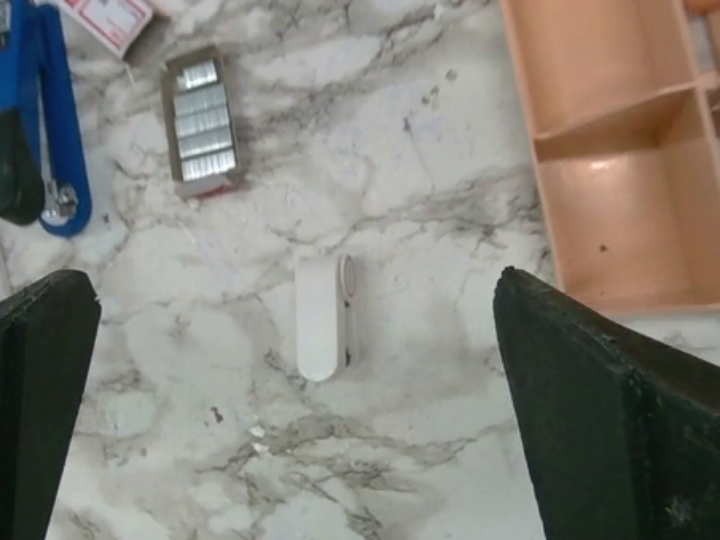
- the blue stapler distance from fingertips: 29 cm
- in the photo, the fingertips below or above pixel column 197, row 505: above
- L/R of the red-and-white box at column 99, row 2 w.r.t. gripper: left
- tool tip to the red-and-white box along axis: 28 cm
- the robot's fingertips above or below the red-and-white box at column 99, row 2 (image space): below
